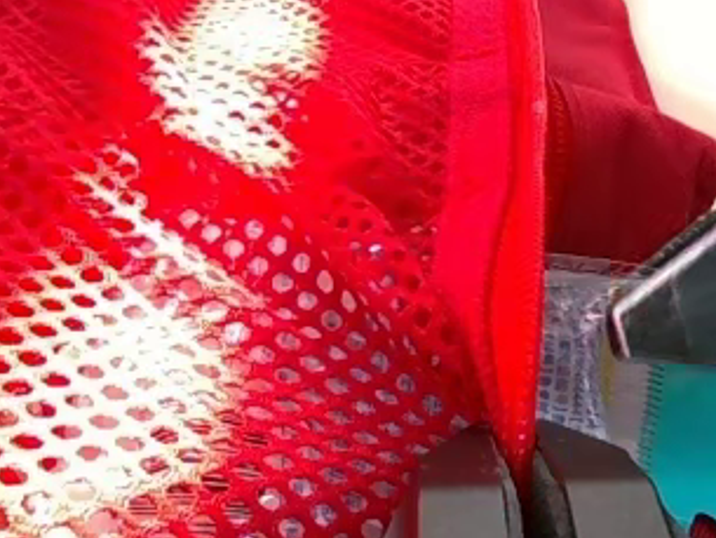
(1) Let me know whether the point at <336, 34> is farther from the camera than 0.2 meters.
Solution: nope
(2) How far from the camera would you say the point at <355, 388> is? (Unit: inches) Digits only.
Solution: 4.3
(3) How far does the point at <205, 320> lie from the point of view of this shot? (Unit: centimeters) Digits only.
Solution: 11.6
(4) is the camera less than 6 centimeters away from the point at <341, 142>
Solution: nope
